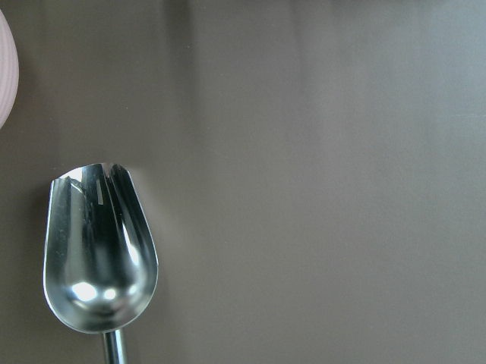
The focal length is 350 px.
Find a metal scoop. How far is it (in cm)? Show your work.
Position in the image: (98, 251)
Edges: (96, 333), (107, 164)
Apparent size = √((107 − 96)² + (333 − 164)²) = 169 px
Actual size ≈ 14.5 cm
Depth = focal length × actual size / apparent size = 350 × 14.5 / 169 = 30.0 cm
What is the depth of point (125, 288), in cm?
30.8
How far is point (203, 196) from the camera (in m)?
0.34
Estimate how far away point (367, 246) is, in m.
0.35
